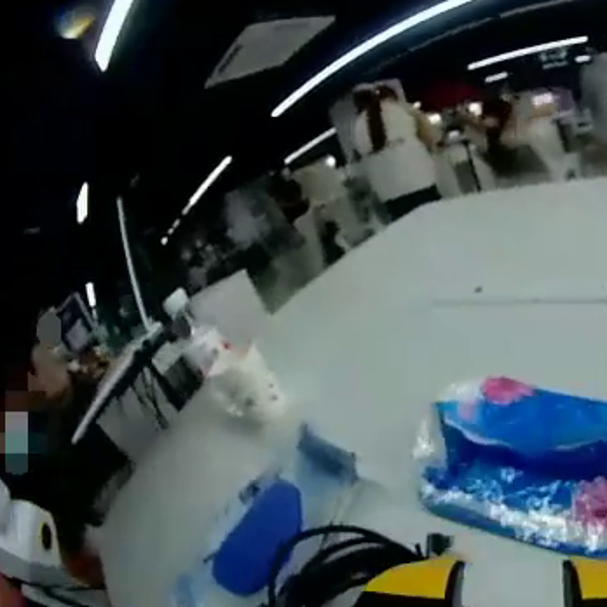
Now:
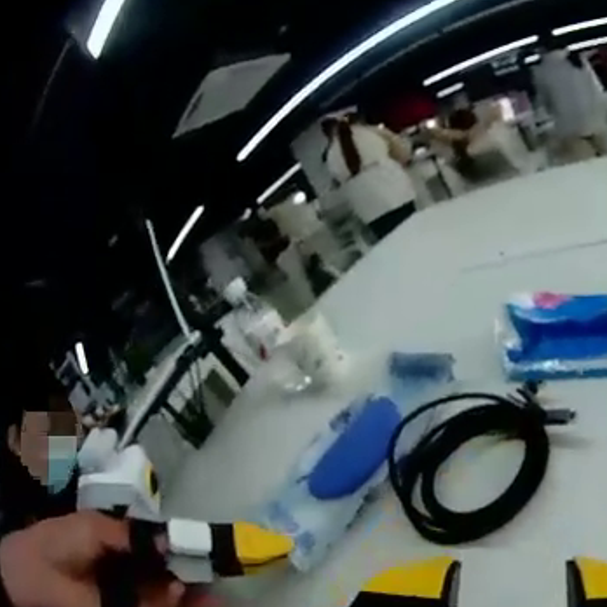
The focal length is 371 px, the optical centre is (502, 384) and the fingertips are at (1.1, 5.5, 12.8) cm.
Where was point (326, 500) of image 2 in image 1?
[229, 593]
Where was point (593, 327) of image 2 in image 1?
[545, 464]
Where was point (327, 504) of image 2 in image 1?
[229, 598]
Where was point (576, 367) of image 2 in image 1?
[513, 522]
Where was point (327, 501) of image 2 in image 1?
[229, 594]
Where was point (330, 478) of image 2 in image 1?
[230, 571]
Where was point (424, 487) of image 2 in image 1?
out of view
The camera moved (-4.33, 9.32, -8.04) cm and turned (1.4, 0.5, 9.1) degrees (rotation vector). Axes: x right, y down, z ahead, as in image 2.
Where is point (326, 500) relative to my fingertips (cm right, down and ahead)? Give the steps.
Match in image 1: (229, 593)
Lens distortion: too large to triangulate
Depth ≈ 26.4 cm
Right of the camera ≈ -14.2 cm
Down from the camera ≈ 9.4 cm
From the fingertips = (right, down, depth) - fingertips = (-14.2, 9.4, 26.4) - (1.1, 5.5, 12.8) = (-15.3, 3.9, 13.6) cm
Between the fingers? no
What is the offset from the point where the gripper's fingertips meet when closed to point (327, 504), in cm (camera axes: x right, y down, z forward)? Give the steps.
Match in image 1: (229, 598)
Lens distortion: too large to triangulate
Depth ≈ 26.1 cm
Right of the camera ≈ -14.0 cm
Down from the camera ≈ 9.6 cm
From the fingertips = (right, down, depth) - fingertips = (-14.0, 9.6, 26.1) - (1.1, 5.5, 12.8) = (-15.1, 4.1, 13.3) cm
Between the fingers? no
